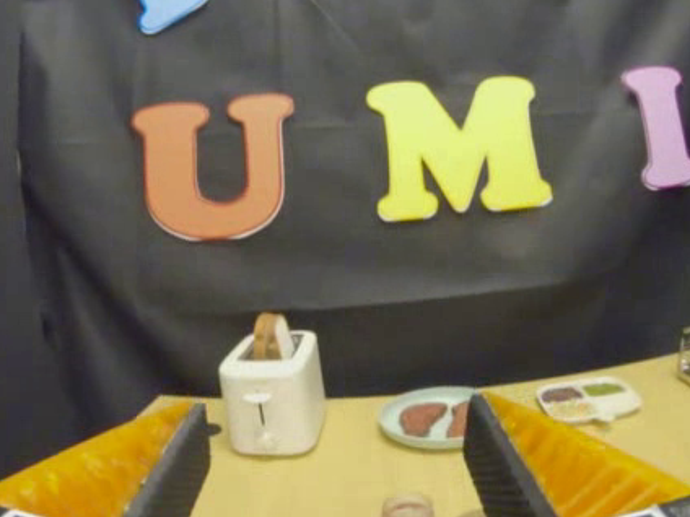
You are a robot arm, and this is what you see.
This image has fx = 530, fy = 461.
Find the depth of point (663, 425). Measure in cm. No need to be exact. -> Approximately 66 centimeters.
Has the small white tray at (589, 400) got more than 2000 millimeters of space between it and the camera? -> No.
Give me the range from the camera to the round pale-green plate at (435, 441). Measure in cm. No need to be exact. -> Approximately 68 centimeters.
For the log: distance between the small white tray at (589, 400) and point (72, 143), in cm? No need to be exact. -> Approximately 109 centimeters.
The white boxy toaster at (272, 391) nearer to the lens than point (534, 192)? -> Yes.
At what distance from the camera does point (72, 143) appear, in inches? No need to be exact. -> Approximately 37 inches.
